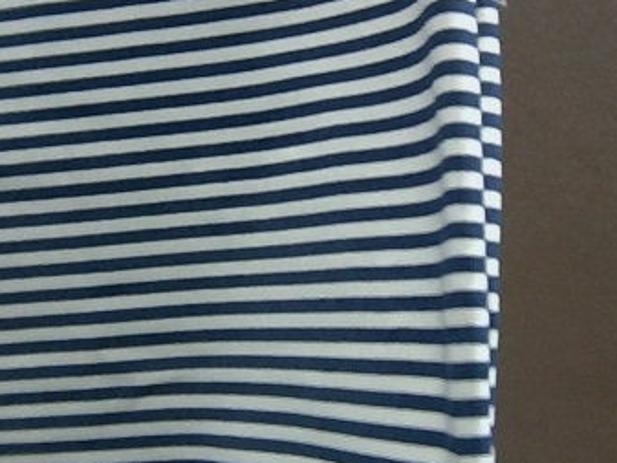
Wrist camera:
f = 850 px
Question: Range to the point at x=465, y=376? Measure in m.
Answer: Around 0.170 m.

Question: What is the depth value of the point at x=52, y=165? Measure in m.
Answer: Looks like 0.205 m.

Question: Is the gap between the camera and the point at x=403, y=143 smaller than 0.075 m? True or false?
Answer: False.

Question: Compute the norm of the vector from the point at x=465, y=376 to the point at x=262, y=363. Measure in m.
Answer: approx 0.047 m

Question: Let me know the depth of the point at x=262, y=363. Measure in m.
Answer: About 0.191 m from the camera.

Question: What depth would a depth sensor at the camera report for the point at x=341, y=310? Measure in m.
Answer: That's 0.186 m.

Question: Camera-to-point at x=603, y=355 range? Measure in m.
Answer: Looks like 0.190 m.

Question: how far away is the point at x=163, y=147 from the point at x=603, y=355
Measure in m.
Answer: It comes to 0.112 m.

